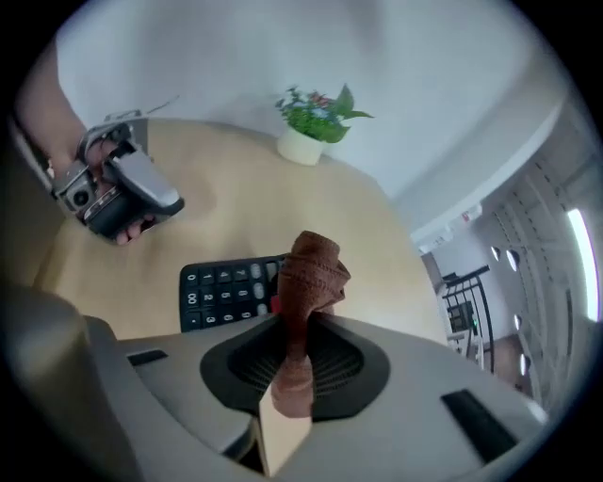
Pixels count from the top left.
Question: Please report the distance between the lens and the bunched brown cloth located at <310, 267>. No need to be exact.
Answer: 95 millimetres.

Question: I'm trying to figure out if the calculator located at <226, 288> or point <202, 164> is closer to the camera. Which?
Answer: The calculator located at <226, 288>.

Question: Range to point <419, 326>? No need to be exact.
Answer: 281 millimetres.

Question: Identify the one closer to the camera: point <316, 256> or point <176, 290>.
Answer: Point <316, 256>.

